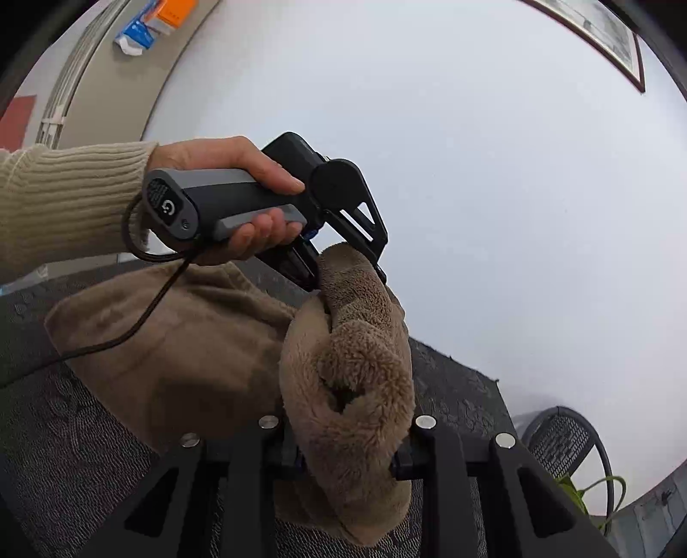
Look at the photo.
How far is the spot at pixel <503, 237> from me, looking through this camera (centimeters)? The spot at pixel <503, 237> sits about 51.5 centimeters away.
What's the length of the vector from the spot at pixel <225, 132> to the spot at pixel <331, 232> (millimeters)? Close to 488 millimeters.
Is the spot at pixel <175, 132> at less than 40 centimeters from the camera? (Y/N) N
